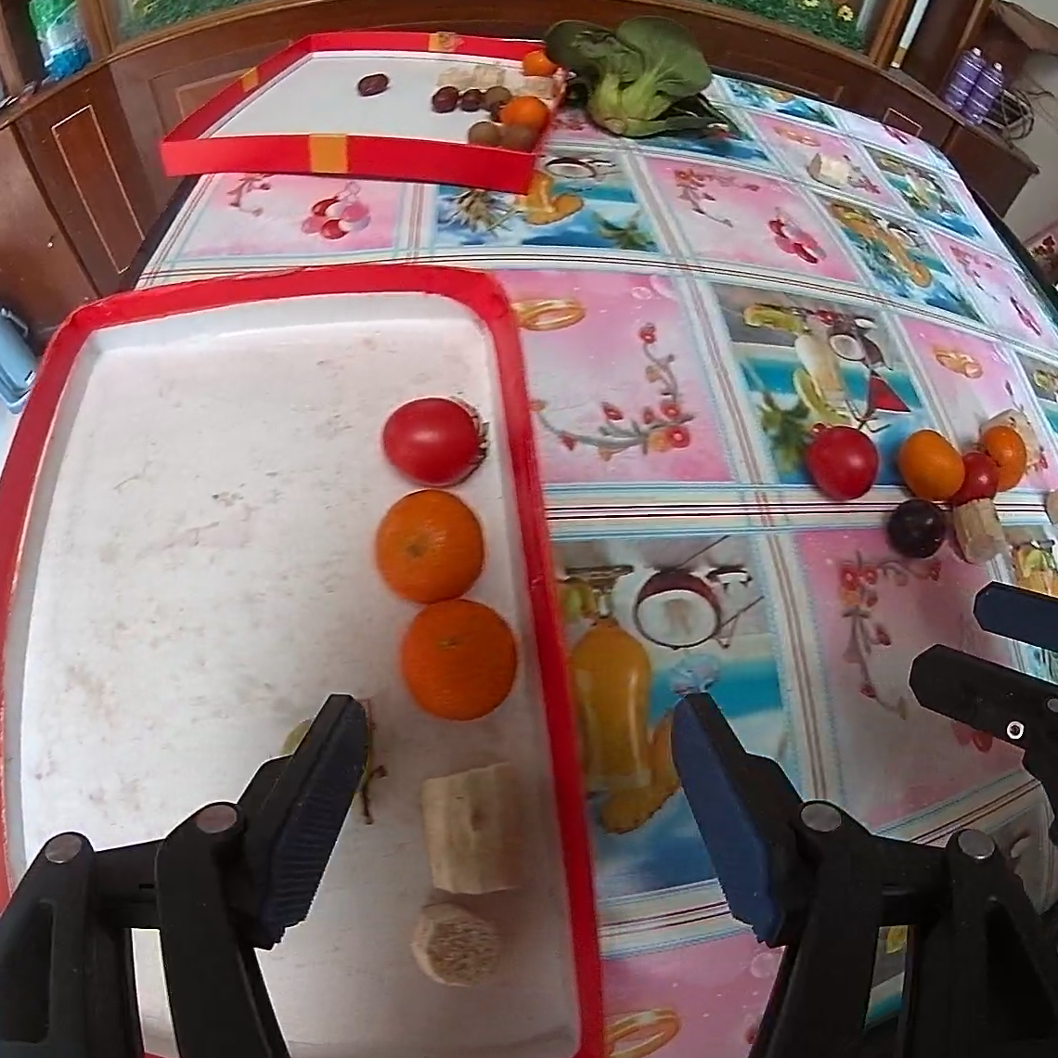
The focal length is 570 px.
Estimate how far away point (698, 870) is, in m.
0.163
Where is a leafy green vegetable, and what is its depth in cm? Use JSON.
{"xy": [638, 68], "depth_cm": 28.8}
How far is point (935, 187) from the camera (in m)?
0.405
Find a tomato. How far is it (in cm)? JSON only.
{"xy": [431, 441], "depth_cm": 18.6}
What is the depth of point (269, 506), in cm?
19.3
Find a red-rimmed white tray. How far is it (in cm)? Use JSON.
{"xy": [176, 548], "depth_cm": 18.1}
